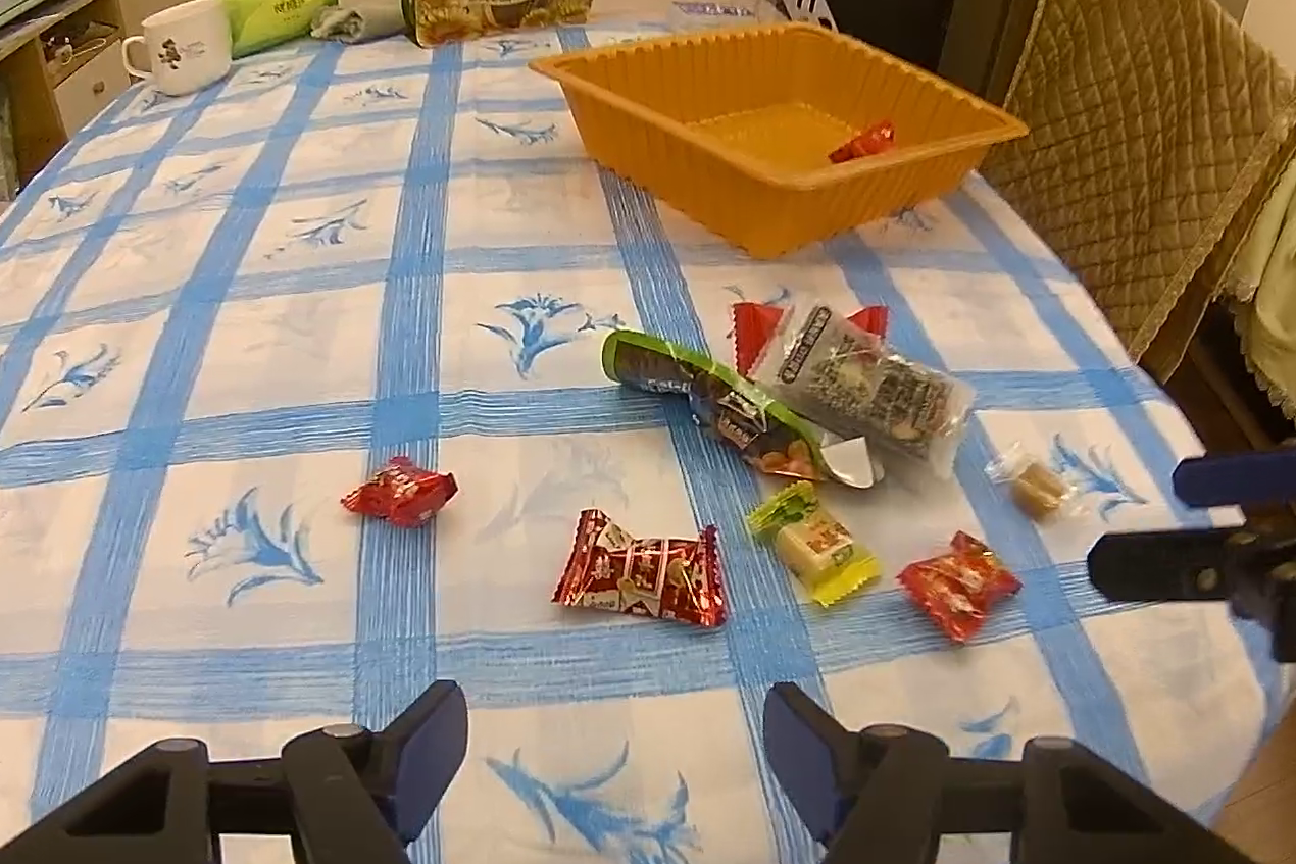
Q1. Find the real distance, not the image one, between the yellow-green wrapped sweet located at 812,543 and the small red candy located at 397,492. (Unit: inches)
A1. 5.8

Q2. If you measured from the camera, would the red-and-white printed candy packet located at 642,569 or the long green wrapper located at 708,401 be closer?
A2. red-and-white printed candy packet

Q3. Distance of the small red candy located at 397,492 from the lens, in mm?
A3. 257

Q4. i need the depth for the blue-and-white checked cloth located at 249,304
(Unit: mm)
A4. 353

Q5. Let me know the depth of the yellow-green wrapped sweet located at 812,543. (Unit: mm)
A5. 261

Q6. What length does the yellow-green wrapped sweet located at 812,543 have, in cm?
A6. 4.6

